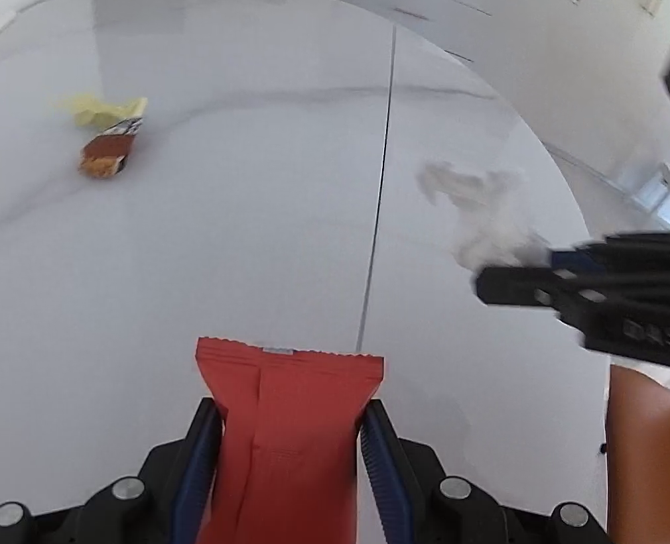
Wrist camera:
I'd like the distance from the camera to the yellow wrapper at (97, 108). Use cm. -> I'd say 29.3 cm.
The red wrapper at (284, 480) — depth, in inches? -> Looks like 3.6 in.
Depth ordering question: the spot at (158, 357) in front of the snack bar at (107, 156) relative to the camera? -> Yep
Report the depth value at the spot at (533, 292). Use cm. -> 14.8 cm or so.
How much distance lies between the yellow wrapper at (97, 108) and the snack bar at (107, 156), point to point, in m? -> roughly 0.072 m
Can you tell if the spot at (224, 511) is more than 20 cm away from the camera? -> Nope
